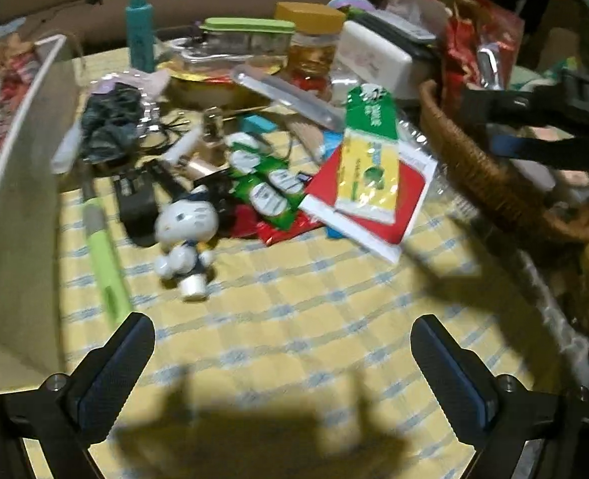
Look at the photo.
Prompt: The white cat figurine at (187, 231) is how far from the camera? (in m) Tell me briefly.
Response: It's about 0.198 metres away.

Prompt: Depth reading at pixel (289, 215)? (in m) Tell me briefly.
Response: The depth is 0.255 metres.

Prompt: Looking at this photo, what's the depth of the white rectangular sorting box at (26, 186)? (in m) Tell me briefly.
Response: About 0.153 metres.

